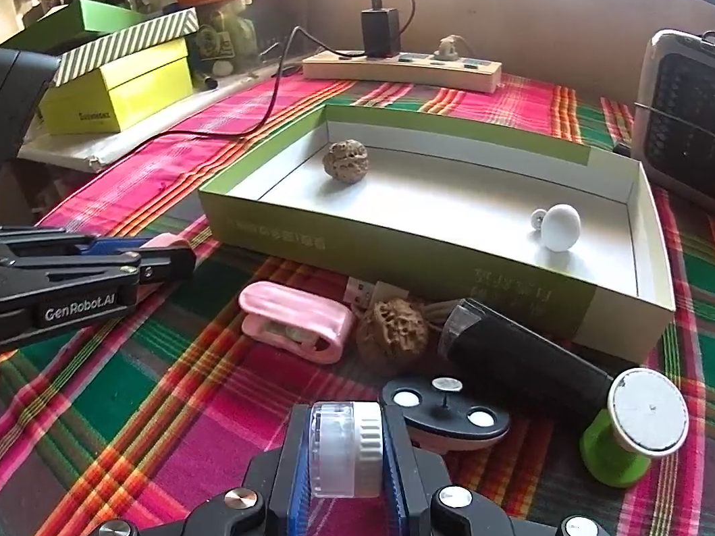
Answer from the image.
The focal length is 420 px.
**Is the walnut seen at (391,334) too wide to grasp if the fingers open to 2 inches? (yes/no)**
no

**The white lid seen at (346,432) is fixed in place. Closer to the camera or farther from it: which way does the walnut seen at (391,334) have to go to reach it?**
closer

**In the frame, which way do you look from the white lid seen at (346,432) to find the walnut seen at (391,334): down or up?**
up

